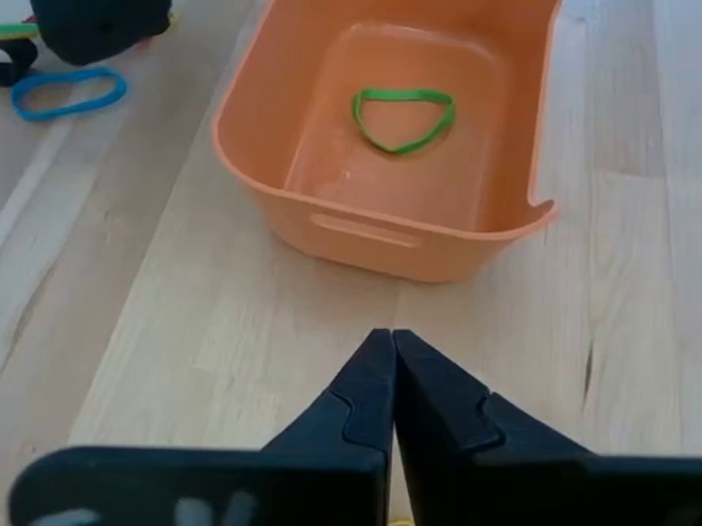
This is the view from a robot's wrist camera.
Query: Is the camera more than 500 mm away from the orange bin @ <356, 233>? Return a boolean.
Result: False
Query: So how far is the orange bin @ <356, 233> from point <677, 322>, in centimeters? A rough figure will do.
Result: About 17 cm.
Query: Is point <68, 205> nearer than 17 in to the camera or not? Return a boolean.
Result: True
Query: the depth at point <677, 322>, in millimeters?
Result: About 246 mm.
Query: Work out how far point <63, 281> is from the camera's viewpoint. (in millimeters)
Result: Estimated at 247 mm.
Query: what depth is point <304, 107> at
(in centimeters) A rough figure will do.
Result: Approximately 29 cm.
